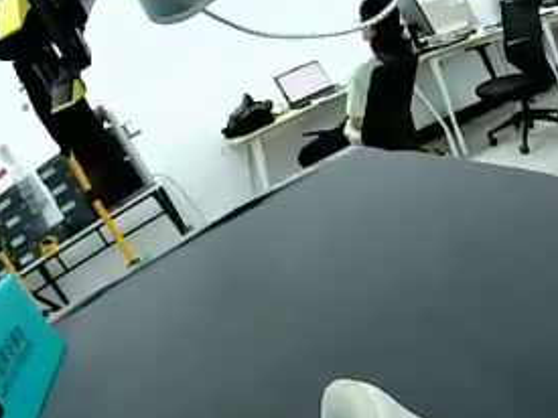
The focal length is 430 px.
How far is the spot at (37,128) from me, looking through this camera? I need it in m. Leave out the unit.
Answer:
2.782
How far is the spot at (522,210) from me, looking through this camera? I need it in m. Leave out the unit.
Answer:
0.397
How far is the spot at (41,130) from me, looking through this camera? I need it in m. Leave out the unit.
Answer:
2.792
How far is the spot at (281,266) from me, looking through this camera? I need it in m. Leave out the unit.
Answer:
0.535
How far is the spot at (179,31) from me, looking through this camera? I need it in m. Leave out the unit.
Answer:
2.910
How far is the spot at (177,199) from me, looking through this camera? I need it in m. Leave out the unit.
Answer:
3.075
